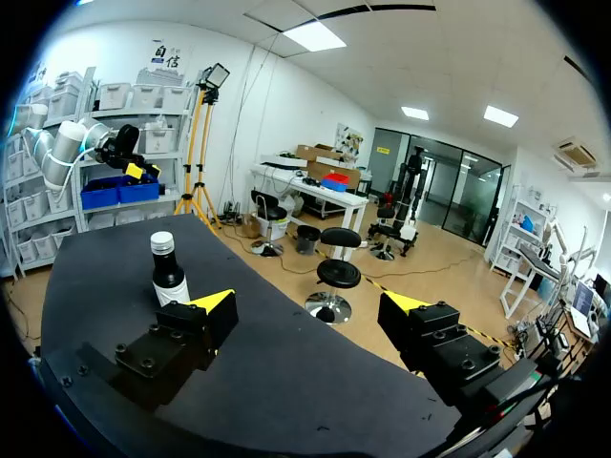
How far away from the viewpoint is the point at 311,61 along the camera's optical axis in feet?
7.05

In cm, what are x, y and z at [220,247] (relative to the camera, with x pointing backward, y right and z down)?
(-61.8, -30.0, 6.7)

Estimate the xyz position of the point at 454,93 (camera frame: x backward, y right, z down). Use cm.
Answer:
(-178.4, 202.8, -189.0)

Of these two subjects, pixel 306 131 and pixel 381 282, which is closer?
pixel 381 282

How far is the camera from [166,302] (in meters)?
0.26

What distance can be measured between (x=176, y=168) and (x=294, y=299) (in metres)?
1.75

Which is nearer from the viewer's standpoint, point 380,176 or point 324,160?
point 324,160

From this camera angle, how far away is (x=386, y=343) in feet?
3.90

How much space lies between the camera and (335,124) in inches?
134.68

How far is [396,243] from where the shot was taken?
9.648 feet

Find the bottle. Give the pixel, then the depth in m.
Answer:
(169, 277), 0.257 m

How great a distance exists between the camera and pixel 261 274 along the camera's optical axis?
172.3 cm

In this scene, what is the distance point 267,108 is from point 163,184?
1.66m

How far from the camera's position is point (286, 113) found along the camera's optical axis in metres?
2.58

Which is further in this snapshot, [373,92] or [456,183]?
[456,183]

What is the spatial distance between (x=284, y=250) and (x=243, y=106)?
183.7cm

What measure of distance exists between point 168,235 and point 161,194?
179.6 cm

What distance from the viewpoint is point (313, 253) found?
2226 millimetres
